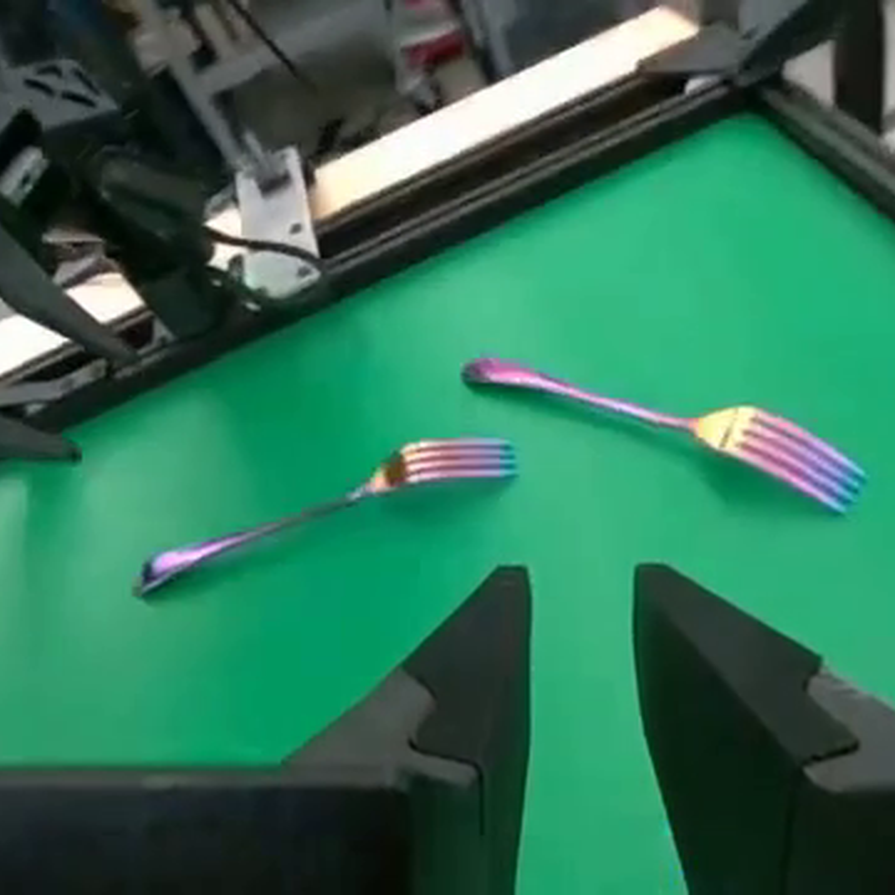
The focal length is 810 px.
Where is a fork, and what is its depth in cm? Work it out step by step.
Location: (431, 461)
Edge pixels: (148, 560), (508, 445)
Apparent size = sqrt((508 - 148)**2 + (560 - 445)**2) = 378 px
Physical size ~ 18.5 cm
Distance = focal length * physical size / apparent size = 810 * 18.5 / 378 = 39.6 cm
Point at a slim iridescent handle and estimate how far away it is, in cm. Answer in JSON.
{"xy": [491, 371], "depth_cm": 41.1}
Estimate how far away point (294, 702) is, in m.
0.329
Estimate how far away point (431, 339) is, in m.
0.453
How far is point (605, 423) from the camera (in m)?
0.374
